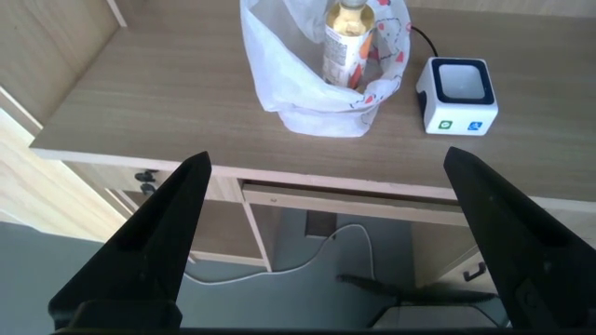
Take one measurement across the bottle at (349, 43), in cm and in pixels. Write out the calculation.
Actual span ≈ 6.6 cm
Endpoints: (325, 42), (370, 45)
Span in pixels = sqrt((370 - 325)^2 + (45 - 42)^2) = 45 px
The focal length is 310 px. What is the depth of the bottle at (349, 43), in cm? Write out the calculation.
Depth = focal length * actual span / span in pixels = 310 * 6.6 / 45 = 45.5 cm
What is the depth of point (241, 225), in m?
1.023
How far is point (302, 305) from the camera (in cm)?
101.5
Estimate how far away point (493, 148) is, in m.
0.477
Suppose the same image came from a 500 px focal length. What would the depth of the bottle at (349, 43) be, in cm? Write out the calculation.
Depth = focal length * actual span / span in pixels = 500 * 6.6 / 45 = 73.3 cm
